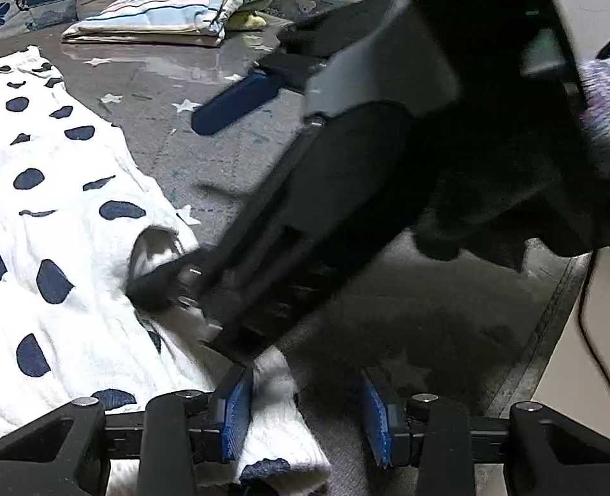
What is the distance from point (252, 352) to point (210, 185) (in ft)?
0.52

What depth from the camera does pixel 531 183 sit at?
0.462 ft

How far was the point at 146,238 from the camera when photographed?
0.617 feet

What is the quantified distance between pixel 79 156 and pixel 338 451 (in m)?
0.23

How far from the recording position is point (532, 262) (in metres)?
0.26

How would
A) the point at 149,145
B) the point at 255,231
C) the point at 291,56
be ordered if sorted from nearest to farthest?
the point at 255,231 → the point at 291,56 → the point at 149,145

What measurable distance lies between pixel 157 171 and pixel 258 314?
179 mm

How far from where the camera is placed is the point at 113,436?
9.2cm

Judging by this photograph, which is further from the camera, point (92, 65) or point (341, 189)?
point (92, 65)

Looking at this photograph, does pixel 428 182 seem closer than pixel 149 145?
Yes

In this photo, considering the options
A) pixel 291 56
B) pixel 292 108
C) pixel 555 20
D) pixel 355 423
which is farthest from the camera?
pixel 292 108

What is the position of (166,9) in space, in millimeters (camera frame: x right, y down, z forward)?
(-164, -282, 492)

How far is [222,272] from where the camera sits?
14.1cm

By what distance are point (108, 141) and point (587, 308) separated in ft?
4.62

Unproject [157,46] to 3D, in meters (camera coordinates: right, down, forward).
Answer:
(-0.169, -0.231, 0.488)

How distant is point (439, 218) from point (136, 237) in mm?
119

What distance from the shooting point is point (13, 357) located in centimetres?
14.3

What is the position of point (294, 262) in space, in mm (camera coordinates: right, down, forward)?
(-3, 4, 123)

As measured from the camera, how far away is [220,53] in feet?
1.60

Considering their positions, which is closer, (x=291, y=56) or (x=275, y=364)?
(x=275, y=364)

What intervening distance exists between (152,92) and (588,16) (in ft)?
5.19

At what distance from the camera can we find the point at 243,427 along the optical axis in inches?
4.80

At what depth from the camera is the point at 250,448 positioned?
12.4 centimetres
